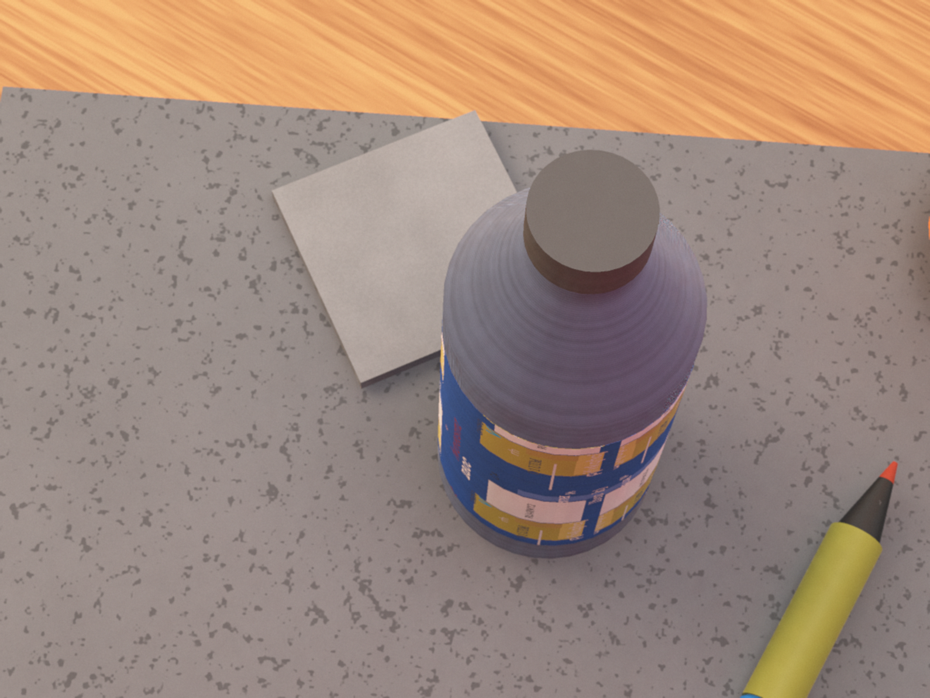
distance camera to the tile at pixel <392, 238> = 25.2 in
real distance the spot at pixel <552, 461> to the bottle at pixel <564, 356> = 1.9 in
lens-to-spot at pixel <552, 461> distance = 20.5 in
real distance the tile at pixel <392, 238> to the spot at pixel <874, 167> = 6.2 in
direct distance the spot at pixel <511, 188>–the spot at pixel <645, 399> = 6.6 in
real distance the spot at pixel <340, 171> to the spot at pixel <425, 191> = 1.1 in
